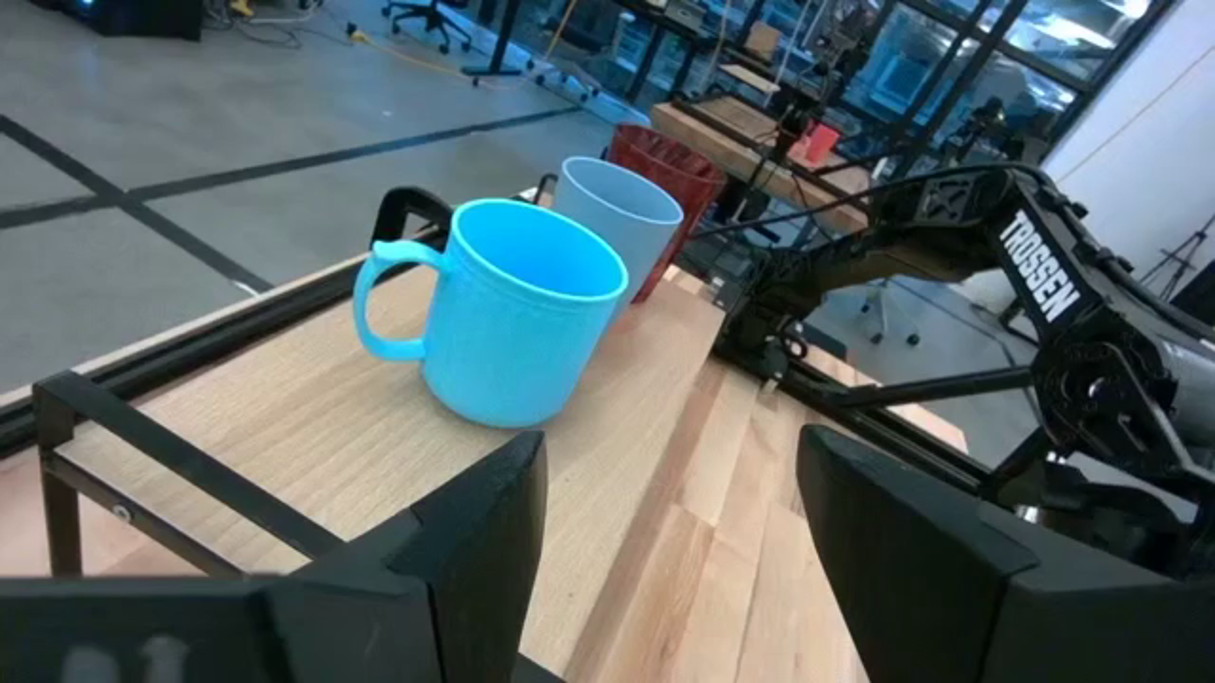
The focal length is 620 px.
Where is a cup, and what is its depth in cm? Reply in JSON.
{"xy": [583, 202], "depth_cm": 34.3}
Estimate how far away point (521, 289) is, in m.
0.258
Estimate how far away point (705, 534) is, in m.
0.539
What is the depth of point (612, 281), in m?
0.307
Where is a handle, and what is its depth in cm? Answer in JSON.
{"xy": [390, 253], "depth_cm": 25.8}
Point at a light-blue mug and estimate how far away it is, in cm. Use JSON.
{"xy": [542, 306], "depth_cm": 26.3}
